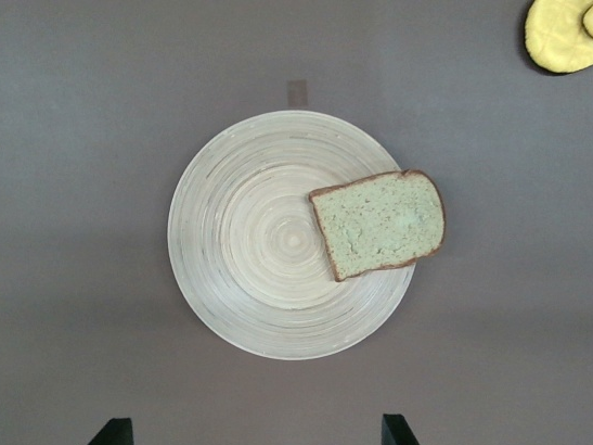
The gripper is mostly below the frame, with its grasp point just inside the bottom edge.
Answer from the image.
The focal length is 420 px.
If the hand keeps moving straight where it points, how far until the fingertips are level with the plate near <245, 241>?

Looks like 0.375m.

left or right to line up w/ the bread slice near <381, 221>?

Easy: right.

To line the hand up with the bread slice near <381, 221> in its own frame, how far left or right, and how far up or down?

It's 0.119m right and 0.084m up in the gripper's frame.

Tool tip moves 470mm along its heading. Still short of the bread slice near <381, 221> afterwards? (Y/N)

N

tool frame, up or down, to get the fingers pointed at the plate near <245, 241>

To aim directly at the plate near <245, 241>, the end effector must shift, in its own frame, up.

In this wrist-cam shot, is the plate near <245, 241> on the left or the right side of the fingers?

left

